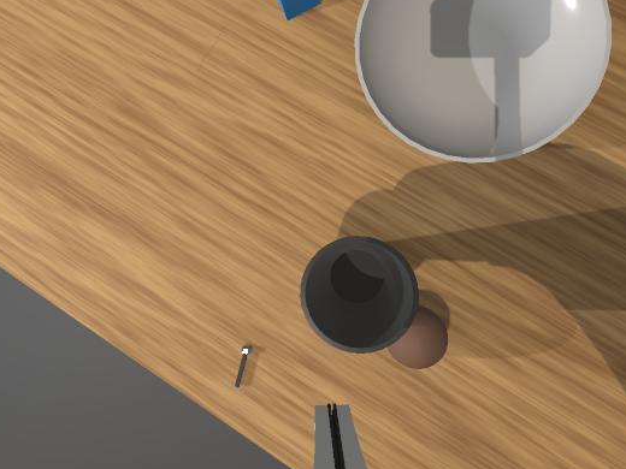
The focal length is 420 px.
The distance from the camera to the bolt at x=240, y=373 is 0.325 meters.
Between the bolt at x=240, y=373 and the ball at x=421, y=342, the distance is 0.143 meters.
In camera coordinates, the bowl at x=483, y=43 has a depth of 0.303 meters.
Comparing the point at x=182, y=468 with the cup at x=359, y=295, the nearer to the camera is the cup at x=359, y=295.
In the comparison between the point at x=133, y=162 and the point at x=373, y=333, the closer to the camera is the point at x=373, y=333.
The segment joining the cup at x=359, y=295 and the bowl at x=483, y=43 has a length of 0.205 meters.
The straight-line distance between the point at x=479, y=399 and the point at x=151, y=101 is 0.344 meters.
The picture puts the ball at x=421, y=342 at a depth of 0.274 meters.
